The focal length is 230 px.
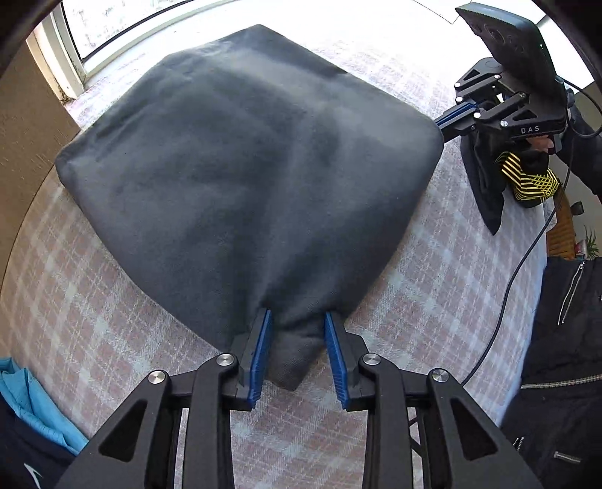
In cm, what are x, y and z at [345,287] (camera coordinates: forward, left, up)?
(12.5, -2.5, -1.8)

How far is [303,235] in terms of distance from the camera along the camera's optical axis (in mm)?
123

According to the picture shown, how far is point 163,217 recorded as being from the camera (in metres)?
0.11

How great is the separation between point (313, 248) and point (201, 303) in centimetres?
6.8

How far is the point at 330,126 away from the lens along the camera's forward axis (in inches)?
5.11

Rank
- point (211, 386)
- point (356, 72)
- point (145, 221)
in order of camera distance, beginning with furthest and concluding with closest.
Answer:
point (356, 72), point (145, 221), point (211, 386)

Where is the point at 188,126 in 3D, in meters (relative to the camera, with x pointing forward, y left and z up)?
(0.118, 0.070, 0.080)

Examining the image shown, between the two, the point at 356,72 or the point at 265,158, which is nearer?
the point at 265,158

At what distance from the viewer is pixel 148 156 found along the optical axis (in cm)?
11.3

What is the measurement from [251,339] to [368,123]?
0.476 feet

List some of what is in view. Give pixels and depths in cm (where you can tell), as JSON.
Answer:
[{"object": "grey garment", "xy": [245, 169], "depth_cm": 12.4}, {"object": "pink plaid bed cover", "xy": [94, 320]}]

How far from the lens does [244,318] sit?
0.12 m

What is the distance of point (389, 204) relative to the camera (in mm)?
125

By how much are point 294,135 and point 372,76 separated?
17.6 cm

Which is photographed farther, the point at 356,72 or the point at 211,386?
the point at 356,72

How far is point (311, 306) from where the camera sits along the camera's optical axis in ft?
0.41

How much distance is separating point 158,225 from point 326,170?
10.2 cm

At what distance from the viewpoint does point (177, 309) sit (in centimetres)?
11.8
